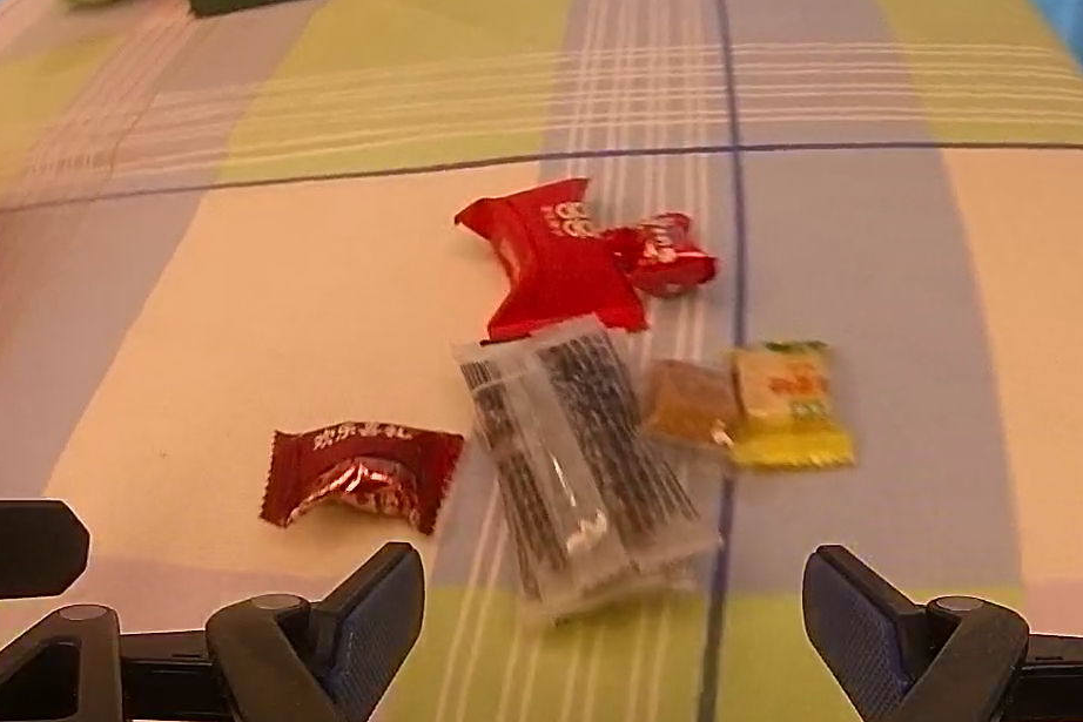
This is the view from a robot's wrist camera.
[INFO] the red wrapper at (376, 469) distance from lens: 22 cm.
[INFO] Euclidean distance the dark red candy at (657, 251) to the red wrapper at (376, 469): 10 cm.
